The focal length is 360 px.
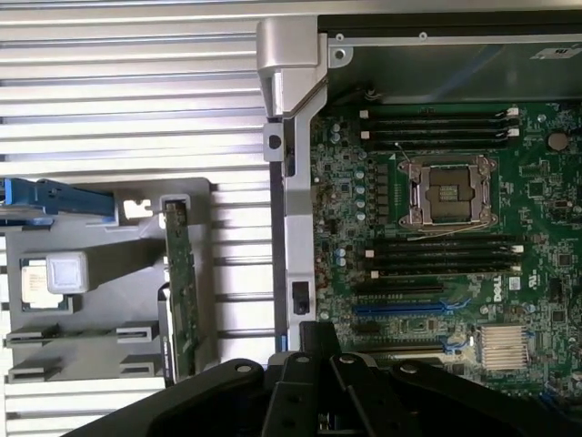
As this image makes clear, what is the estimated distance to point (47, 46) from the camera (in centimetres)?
38.1

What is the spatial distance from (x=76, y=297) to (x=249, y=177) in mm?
222

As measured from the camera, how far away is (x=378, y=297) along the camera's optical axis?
364 millimetres

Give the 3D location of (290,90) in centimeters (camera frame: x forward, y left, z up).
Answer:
(21.5, 0.1, 7.9)

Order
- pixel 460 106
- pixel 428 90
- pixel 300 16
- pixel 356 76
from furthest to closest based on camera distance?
pixel 460 106, pixel 428 90, pixel 356 76, pixel 300 16

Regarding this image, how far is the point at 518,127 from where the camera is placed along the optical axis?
361mm

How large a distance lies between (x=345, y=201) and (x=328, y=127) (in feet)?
0.248

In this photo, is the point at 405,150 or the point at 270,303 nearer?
the point at 405,150

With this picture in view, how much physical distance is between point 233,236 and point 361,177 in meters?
0.147

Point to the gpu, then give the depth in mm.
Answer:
(179, 290), 320 mm

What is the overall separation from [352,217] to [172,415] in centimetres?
29.5

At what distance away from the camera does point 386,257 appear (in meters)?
0.359

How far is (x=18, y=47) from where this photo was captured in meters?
0.381

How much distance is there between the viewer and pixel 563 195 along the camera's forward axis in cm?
36.5

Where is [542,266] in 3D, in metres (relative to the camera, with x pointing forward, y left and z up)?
(0.366, -0.258, -0.045)

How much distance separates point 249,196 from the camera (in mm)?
383

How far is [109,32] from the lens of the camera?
1.245 feet
